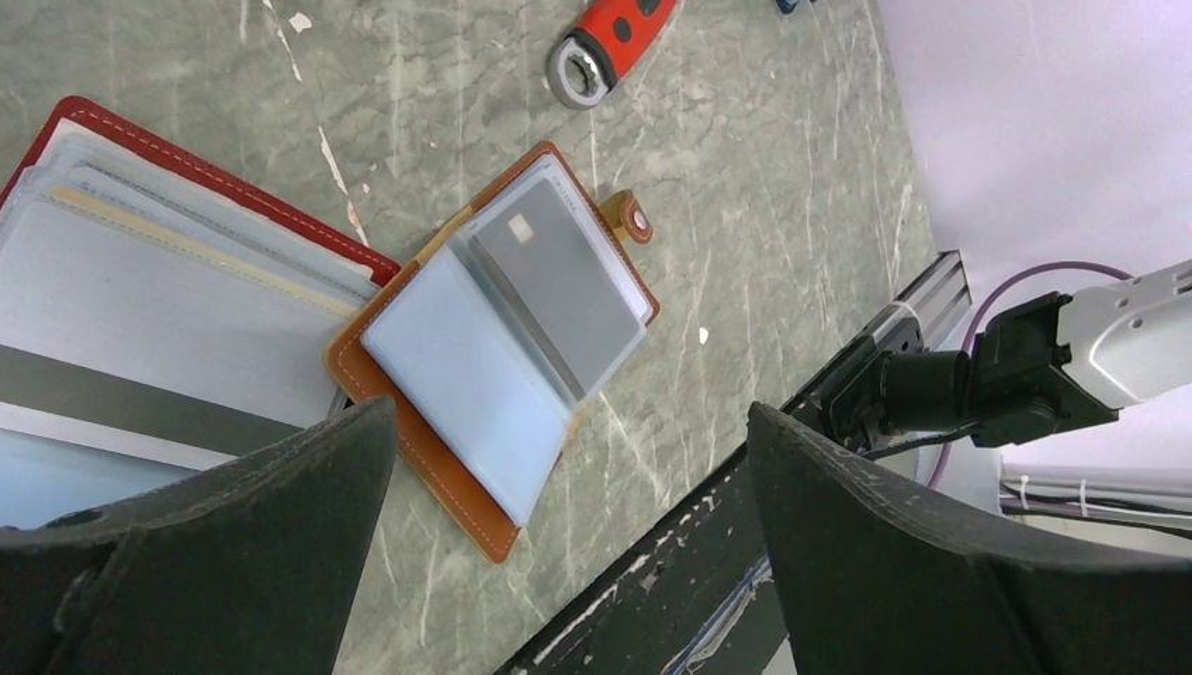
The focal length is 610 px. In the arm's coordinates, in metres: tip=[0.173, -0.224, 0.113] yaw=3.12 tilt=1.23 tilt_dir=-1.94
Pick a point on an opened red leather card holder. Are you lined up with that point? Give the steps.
Opened red leather card holder: at (141, 281)
Going straight down, the gripper lands at: (426, 424)
Error right in the image ≈ -0.081 m
Error up in the image ≈ 0.034 m
Image right, in the arm's axes = (cos(yaw), sin(yaw)) = (cos(3.12), sin(3.12)) = (-1.000, 0.022)
Image up, in the arm's axes = (-sin(yaw), cos(yaw)) = (-0.022, -1.000)
Move = error right × image right + error up × image up = -0.081 × (-1.000, 0.022) + 0.034 × (-0.022, -1.000) = (0.080, -0.036) m
Goal = tip + move = (0.173, -0.224) + (0.080, -0.036) = (0.253, -0.260) m
Length of the move = √(0.080² + (-0.036)²) = 0.088 m
Lined up (within 0.02 m)? 0.088 ≥ 0.02, so no
